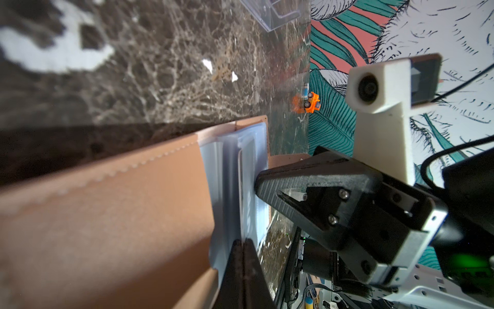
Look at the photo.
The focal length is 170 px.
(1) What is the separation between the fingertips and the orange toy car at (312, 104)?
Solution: Close to 400 mm.
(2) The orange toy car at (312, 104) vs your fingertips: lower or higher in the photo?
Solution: The orange toy car at (312, 104) is higher in the photo.
